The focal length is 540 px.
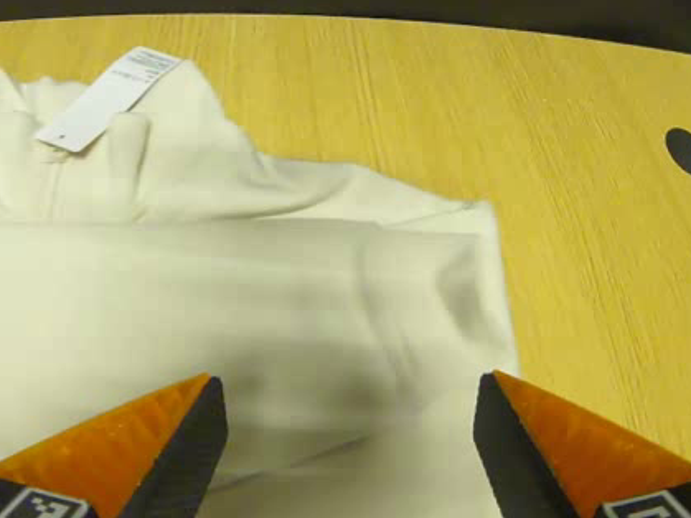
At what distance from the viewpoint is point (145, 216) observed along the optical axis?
242 mm

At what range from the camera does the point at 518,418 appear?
0.121 metres

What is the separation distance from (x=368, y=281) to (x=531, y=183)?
138 mm

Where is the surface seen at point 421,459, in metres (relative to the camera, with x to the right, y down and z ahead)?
(0.033, 0.104, 0.223)

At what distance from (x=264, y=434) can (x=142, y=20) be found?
28.4 centimetres

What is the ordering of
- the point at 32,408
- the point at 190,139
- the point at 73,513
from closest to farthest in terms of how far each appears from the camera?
the point at 73,513, the point at 32,408, the point at 190,139

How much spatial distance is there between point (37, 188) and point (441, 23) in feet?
0.959

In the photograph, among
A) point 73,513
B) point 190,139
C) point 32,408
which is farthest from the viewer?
point 190,139

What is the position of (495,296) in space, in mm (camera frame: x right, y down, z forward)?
(76, 23, 263)

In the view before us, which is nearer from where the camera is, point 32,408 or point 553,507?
point 553,507

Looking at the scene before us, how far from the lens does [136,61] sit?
279 millimetres

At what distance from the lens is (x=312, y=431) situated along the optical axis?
21.7cm

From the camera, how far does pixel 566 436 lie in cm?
11.0

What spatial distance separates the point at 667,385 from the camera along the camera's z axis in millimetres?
276

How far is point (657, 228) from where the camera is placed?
0.323 metres

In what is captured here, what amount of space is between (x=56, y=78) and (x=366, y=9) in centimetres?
20.6

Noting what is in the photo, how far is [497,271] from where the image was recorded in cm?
26.9

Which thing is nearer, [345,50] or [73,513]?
[73,513]

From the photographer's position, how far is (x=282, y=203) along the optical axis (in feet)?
0.814

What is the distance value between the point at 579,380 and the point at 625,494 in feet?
0.646

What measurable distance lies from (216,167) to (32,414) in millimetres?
163

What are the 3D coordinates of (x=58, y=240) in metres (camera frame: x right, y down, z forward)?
(-0.138, -0.006, 0.229)
